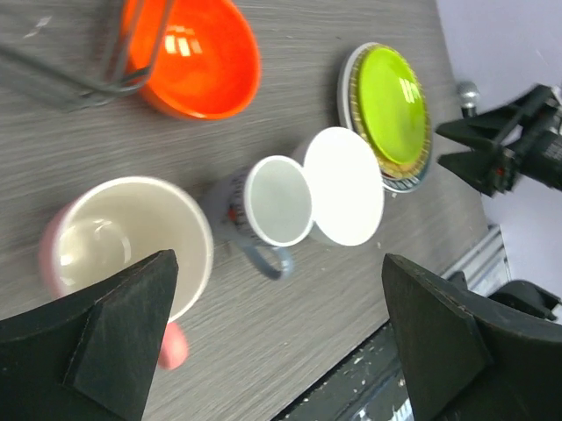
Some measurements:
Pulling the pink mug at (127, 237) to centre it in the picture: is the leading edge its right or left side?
right
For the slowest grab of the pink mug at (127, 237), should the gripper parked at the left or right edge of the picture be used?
right
